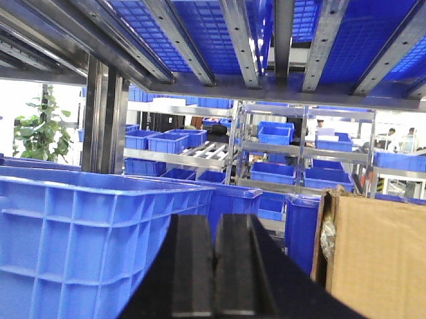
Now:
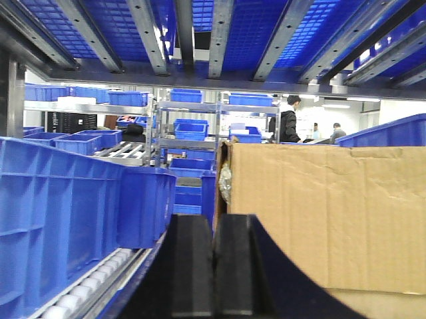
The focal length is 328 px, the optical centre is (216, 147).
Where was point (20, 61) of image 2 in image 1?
[125, 77]
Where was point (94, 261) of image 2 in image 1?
hidden
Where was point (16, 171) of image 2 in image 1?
[123, 220]
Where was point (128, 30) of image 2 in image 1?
[224, 47]
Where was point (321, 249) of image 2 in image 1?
out of view
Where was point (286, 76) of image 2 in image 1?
[392, 90]
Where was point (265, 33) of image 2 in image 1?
[373, 48]
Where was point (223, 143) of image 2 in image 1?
[326, 192]
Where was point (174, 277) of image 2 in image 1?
on the gripper
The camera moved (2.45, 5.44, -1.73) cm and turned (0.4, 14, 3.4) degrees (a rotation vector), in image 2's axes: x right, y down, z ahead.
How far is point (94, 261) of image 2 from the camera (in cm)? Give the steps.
Match in image 1: hidden, so can't triangulate
Depth by eye: about 50.4 cm
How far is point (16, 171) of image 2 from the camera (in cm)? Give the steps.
Match in image 1: (123, 220)
Lens distortion: small
Without the rotation = (123, 220) rotated by (-0.4, -14, -3.4) degrees = (33, 239)
Shift in y = 239 - 171 = 68 px
Pixels from centre = 239 - 147 = 92 px
Depth = (focal length * move down - pixels from centre * move ahead) / shift = (328 * 5.44 - 92 * (-1.73)) / 68 = (1784.32 - (-159.16)) / 68 = 1943.48 / 68 = 28.6 cm
